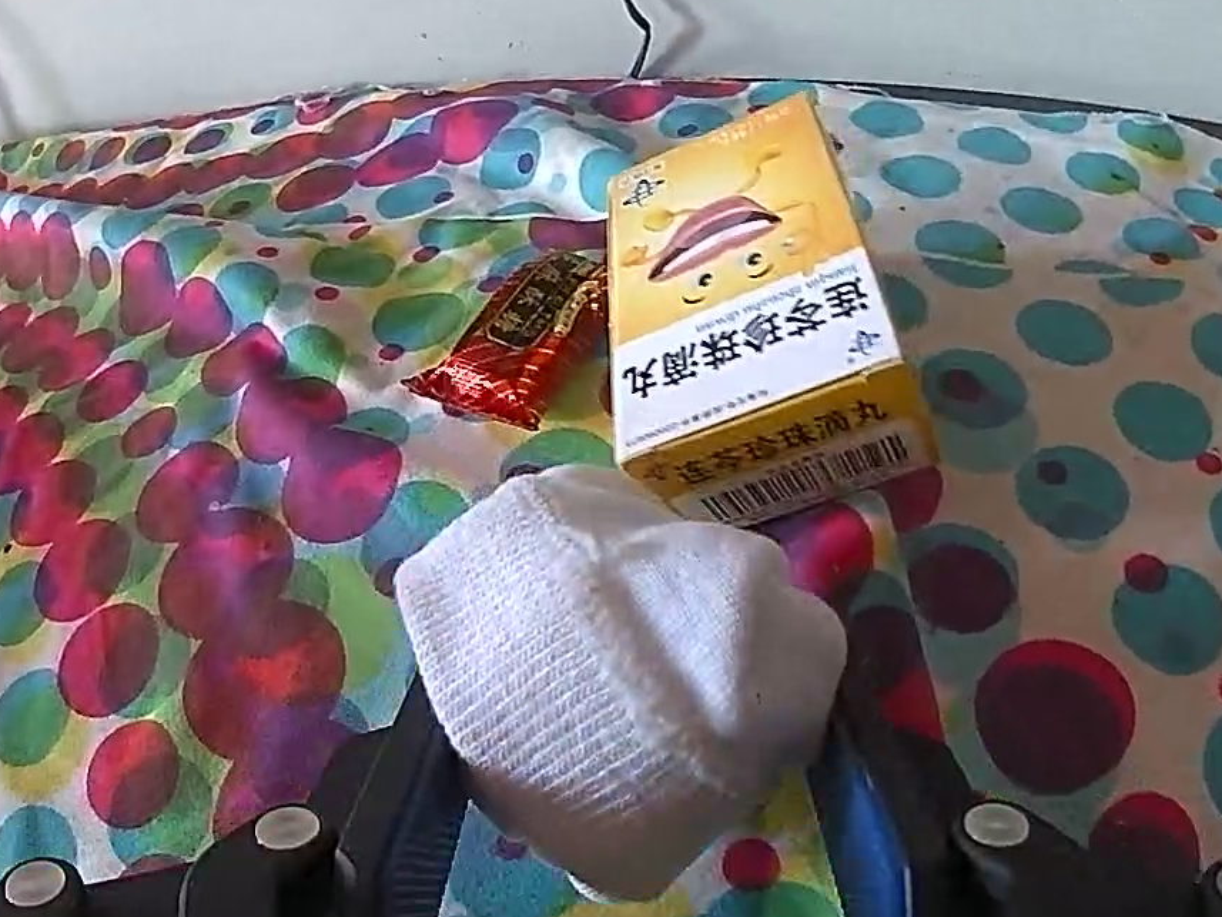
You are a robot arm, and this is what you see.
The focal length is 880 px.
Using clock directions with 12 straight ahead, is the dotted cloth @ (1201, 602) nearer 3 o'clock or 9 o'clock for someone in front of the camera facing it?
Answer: 9 o'clock
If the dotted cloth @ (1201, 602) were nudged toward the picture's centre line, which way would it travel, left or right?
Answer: left
